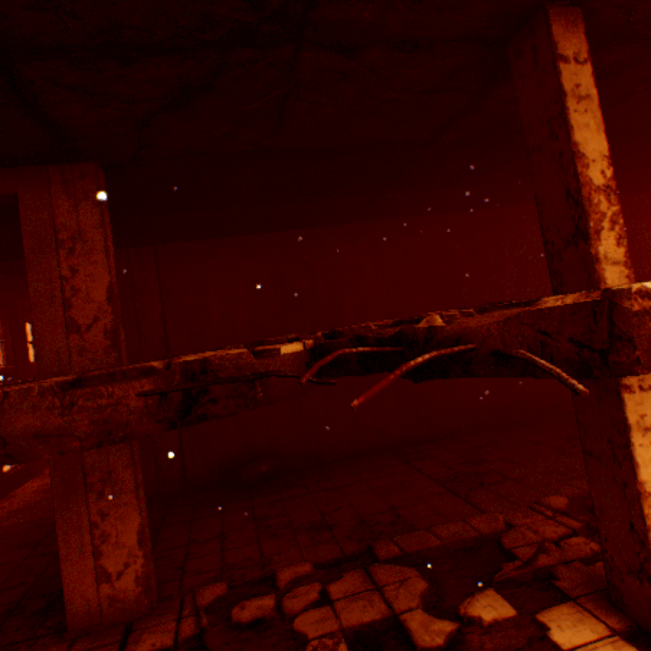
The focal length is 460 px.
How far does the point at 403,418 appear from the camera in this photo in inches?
465

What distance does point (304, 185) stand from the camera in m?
7.99

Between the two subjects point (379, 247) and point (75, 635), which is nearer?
point (75, 635)

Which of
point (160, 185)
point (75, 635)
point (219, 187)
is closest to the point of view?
point (75, 635)

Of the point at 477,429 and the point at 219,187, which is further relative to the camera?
the point at 477,429

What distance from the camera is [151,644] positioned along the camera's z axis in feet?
16.7

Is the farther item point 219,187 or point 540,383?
point 540,383

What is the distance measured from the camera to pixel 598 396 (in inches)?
169

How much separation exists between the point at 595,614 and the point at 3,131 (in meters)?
7.60

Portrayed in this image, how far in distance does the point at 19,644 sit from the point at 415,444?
27.2ft

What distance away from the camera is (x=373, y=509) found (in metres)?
7.89

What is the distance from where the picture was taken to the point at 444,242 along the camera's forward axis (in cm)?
1226

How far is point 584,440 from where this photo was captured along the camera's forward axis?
180 inches

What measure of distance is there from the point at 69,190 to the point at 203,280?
17.1 ft

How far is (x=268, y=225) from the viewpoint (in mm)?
10467

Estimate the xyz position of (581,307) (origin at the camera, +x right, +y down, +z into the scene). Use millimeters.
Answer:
(1069, -80, 1946)

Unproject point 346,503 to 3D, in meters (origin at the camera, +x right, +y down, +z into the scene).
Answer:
(0.36, 3.12, 8.32)

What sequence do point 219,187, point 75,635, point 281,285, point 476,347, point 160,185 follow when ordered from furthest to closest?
point 281,285 > point 219,187 > point 160,185 > point 75,635 > point 476,347

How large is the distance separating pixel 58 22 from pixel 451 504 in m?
7.80

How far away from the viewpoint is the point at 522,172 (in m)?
9.35

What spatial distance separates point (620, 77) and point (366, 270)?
6.78 m

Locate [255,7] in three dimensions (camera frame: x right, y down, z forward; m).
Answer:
(-0.55, -2.50, 3.48)

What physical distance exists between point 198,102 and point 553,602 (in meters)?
6.36
